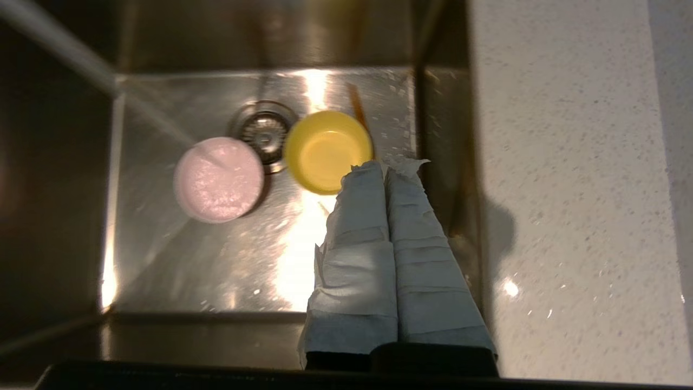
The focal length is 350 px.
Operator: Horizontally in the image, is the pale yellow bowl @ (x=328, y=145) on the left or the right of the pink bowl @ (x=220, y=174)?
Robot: Right
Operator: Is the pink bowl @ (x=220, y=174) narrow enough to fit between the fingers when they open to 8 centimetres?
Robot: No
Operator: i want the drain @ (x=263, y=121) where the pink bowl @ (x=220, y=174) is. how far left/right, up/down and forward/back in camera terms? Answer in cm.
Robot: 5.1 centimetres to the left; 8.4 centimetres down; 4.2 centimetres back
